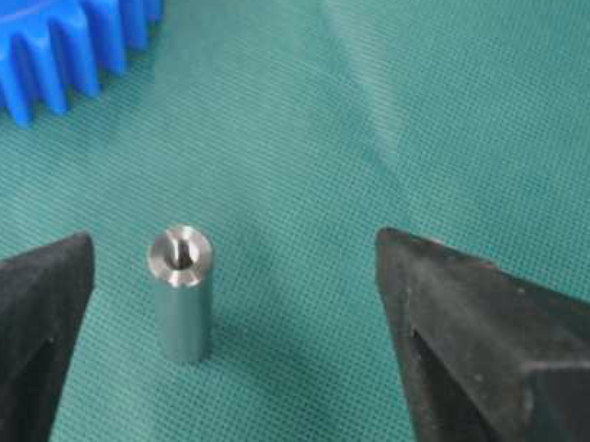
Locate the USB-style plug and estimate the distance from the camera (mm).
not in the image
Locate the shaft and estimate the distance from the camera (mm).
x=180, y=293, 157 millimeters
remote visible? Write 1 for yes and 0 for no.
0
